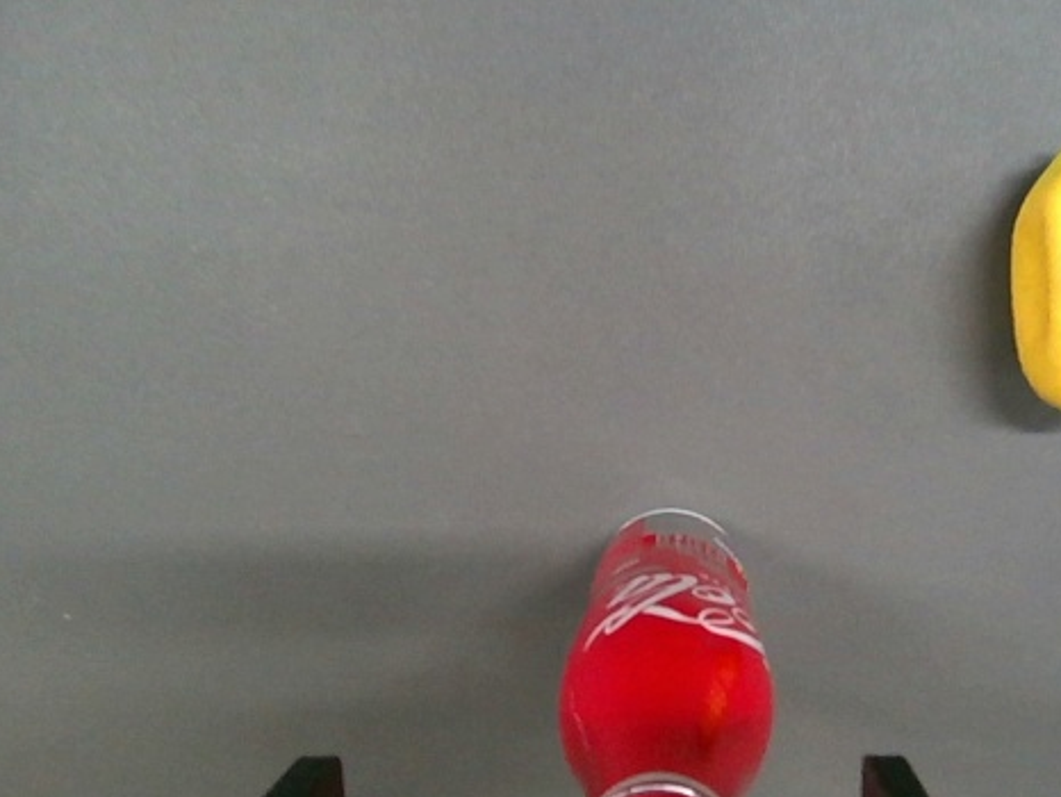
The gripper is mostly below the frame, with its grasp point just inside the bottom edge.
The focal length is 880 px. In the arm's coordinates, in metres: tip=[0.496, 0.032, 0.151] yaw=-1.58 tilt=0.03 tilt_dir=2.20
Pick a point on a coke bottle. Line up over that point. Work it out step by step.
Coke bottle: at (665, 686)
Going straight down, the gripper lands at: (592, 774)
Offset right in the image ≈ 0.013 m
Offset up in the image ≈ 0.007 m
Image right, in the arm's axes = (cos(yaw), sin(yaw)) = (cos(-1.58), sin(-1.58)) = (-0.009, -1.000)
Image up, in the arm's axes = (-sin(yaw), cos(yaw)) = (1.000, -0.009)
Move = offset right × image right + offset up × image up = 0.013 × (-0.009, -1.000) + 0.007 × (1.000, -0.009) = (0.007, -0.013) m
New position = tip + move = (0.496, 0.032) + (0.007, -0.013) = (0.503, 0.019) m
Distance to move = √(0.007² + (-0.013)²) = 0.015 m
Lined up already (within 0.02 m)? 0.015 < 0.02, so yes
